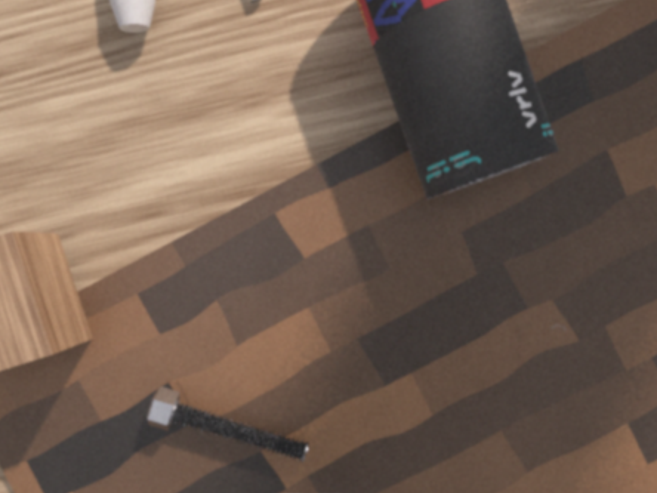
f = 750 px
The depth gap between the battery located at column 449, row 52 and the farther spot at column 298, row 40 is three centimetres.
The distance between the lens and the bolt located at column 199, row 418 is nineteen centimetres.
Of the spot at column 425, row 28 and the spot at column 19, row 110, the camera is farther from the spot at column 19, row 110.
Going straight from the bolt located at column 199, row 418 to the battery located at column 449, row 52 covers eleven centimetres.
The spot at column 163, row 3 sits twenty centimetres from the camera.
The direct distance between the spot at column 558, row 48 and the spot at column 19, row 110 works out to fourteen centimetres.
